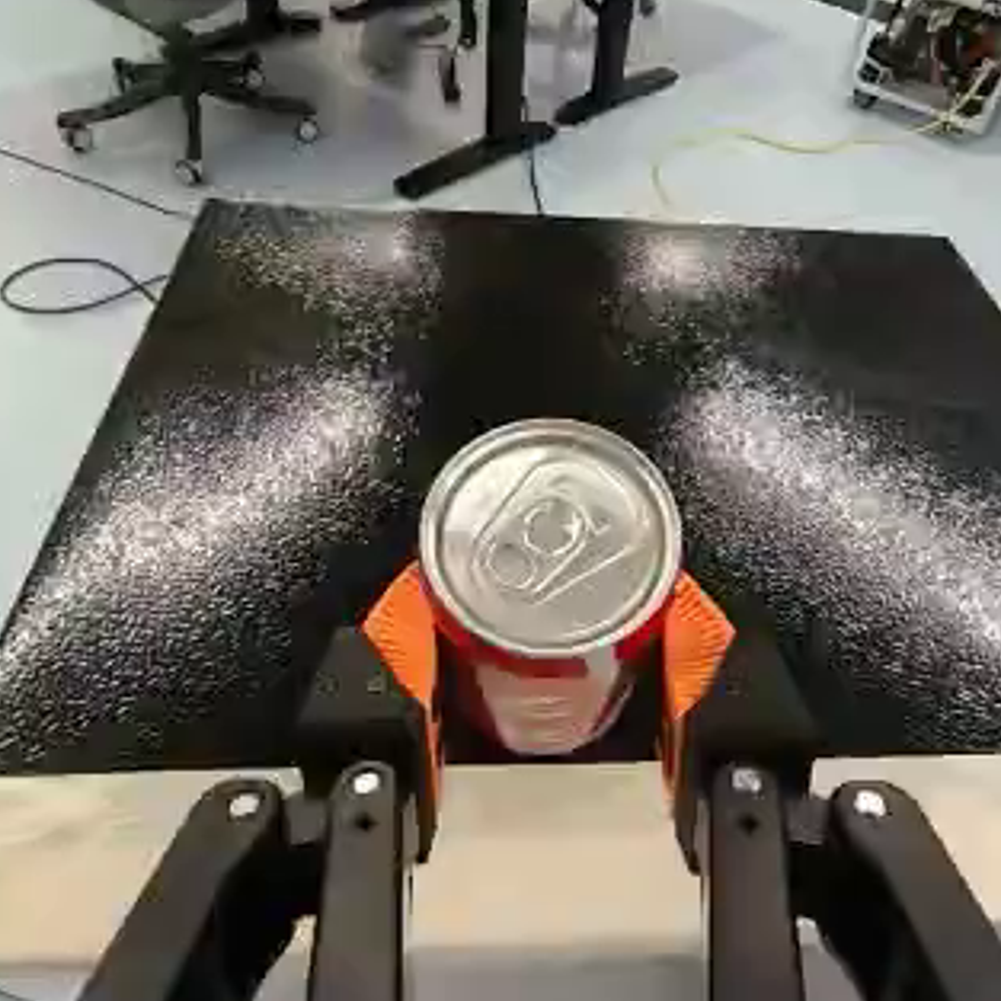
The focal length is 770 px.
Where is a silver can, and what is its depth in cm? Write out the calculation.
Pixel: (554, 538)
Endpoints: (438, 621), (678, 541)
Apparent span = sqrt((678 - 438)^2 + (621 - 541)^2) = 253 px
Real span: about 5.7 cm
Distance = focal length * real span / apparent span = 770 * 5.7 / 253 = 17.3 cm
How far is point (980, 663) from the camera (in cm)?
28.9
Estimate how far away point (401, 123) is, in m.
2.288
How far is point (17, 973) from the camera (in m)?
0.204
